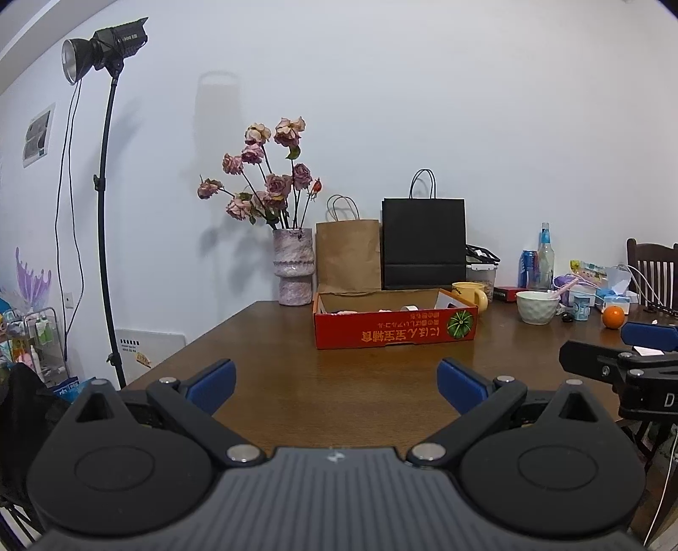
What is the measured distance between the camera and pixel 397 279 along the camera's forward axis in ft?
3.036

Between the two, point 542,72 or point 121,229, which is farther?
point 121,229

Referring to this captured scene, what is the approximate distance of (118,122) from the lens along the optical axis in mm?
1054

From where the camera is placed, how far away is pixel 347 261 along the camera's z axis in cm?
97.8

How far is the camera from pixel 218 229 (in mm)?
1078

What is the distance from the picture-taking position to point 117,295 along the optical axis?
117.1 centimetres

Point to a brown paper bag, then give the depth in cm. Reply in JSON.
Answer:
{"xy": [348, 254], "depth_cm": 97.6}

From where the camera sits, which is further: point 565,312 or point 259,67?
point 259,67

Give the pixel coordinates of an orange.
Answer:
[613, 317]

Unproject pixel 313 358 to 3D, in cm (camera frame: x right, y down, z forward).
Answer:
(-4.3, 13.1, 54.0)

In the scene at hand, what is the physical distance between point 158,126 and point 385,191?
96.4 centimetres

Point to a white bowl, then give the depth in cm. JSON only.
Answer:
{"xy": [537, 306], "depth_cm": 63.5}

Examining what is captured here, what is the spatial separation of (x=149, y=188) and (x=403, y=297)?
106.5cm

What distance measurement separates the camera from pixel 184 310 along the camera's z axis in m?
1.141

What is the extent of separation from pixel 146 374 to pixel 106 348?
3.775 feet

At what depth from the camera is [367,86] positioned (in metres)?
0.949

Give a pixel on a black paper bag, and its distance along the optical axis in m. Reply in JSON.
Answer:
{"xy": [424, 244], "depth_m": 0.904}

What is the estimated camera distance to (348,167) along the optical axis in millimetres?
1001

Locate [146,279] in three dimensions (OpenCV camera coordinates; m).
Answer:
(-0.792, -0.014, 1.141)

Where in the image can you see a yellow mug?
(470,295)

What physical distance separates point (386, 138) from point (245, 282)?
69.5cm

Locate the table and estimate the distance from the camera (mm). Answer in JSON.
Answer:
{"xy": [339, 394], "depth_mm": 410}

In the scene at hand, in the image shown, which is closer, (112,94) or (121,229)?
(112,94)
